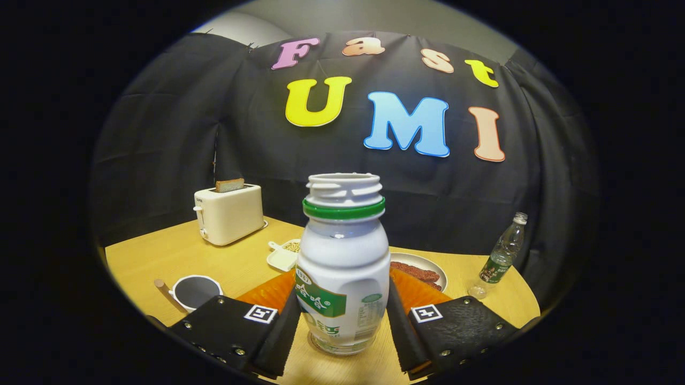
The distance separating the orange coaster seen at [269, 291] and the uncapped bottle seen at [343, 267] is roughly 6.2 cm.
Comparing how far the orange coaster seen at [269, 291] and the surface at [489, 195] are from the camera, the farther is the surface at [489, 195].
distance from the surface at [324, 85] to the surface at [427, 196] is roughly 75.4 cm
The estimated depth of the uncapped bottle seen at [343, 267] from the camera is 7.9 cm.
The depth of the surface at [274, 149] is 79.2 cm.
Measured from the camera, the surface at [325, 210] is 7.8 cm away.
